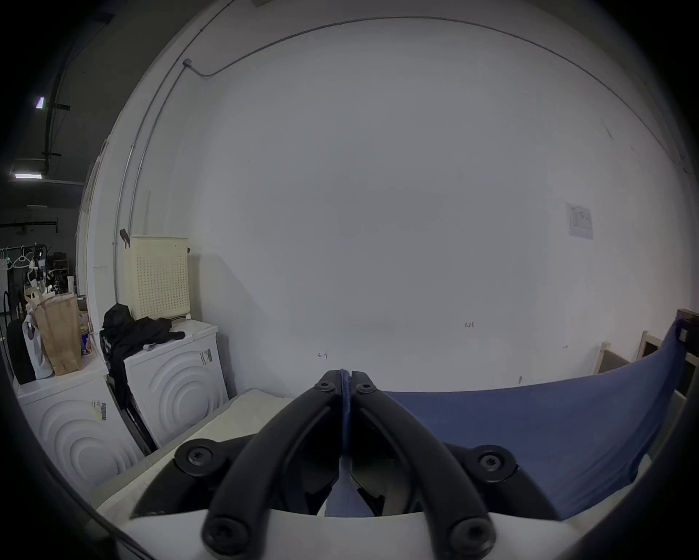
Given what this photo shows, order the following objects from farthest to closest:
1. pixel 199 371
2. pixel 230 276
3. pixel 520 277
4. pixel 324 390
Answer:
pixel 230 276
pixel 199 371
pixel 520 277
pixel 324 390

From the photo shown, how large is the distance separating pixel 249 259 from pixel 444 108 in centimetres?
124.4

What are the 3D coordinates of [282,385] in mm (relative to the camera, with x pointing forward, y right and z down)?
(1012, -369, 569)

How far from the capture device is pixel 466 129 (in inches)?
26.85

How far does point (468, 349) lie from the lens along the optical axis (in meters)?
0.768

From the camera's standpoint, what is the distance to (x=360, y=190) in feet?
2.728

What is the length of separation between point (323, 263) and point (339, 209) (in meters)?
0.244

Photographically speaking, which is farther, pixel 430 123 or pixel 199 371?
pixel 199 371

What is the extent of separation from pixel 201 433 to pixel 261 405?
0.332 m

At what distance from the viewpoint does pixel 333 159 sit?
84.8 cm

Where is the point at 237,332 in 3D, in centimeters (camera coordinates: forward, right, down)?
(106.7, -65.3, 29.7)

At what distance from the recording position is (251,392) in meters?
0.906

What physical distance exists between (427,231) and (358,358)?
621 mm

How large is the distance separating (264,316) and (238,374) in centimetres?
48.8

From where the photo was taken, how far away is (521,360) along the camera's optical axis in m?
0.701

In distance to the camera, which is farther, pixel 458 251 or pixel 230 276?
pixel 230 276

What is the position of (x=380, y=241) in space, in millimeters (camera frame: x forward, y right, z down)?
(832, 123, -161)

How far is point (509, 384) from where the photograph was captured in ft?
2.354

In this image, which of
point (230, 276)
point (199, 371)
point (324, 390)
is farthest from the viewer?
point (230, 276)

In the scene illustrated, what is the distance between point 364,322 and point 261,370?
0.677 m

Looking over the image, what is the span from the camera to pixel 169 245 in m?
0.833

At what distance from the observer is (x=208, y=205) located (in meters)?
1.065
